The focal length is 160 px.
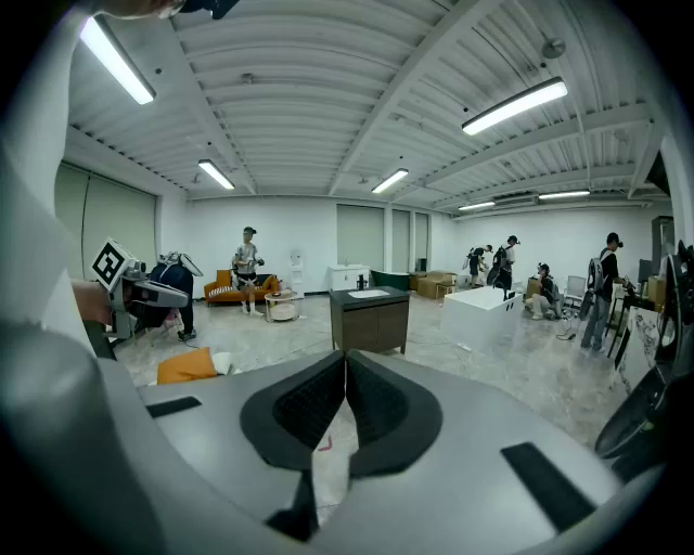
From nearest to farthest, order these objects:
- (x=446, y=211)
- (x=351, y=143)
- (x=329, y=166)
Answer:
(x=351, y=143) → (x=329, y=166) → (x=446, y=211)

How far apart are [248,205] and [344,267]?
9.676ft

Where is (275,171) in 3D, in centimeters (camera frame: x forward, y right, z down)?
(291.0, -145.3, -214.2)

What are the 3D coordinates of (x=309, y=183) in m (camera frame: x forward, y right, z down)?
(3.637, -0.899, -2.232)

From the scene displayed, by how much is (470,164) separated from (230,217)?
17.258 ft

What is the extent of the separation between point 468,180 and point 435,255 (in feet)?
9.12

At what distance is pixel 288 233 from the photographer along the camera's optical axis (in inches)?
158.47

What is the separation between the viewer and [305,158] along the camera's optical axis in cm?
253.3

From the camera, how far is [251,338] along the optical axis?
2125mm

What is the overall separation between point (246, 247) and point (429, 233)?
210.79 inches

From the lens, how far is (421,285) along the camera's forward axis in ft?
13.68

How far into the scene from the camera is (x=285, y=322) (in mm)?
2725

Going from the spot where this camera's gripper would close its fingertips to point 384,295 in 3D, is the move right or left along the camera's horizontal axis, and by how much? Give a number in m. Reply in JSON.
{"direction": "right", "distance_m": 0.395}

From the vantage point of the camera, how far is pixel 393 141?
201.6 centimetres

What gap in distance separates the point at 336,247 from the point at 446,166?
3.15 m

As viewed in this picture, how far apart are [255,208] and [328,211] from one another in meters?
1.90

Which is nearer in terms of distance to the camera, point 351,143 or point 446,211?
point 351,143

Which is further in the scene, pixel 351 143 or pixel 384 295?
pixel 351 143

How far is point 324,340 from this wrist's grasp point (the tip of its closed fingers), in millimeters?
2241

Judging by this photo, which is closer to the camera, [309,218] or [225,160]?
[225,160]

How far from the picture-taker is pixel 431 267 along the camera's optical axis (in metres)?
5.28

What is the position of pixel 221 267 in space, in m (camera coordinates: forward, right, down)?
(3.640, -3.200, -0.228)

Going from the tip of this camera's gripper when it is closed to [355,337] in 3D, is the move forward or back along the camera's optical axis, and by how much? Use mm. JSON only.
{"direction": "forward", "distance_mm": 1443}

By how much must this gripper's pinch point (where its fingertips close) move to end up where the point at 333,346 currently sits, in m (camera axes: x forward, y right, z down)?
(1.830, -0.158, 0.812)

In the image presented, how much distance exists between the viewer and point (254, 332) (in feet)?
7.57

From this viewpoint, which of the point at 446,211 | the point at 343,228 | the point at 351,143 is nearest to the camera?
the point at 351,143

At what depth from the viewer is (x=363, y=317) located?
154.7cm
